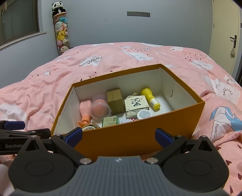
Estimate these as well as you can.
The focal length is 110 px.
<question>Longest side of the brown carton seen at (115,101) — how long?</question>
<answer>I'd put the brown carton seen at (115,101) at 77mm.</answer>
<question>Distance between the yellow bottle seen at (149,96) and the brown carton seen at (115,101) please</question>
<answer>~111mm</answer>
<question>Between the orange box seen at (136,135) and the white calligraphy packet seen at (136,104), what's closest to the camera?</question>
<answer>The orange box is closer.</answer>
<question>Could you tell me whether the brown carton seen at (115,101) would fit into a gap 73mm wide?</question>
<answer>Yes</answer>
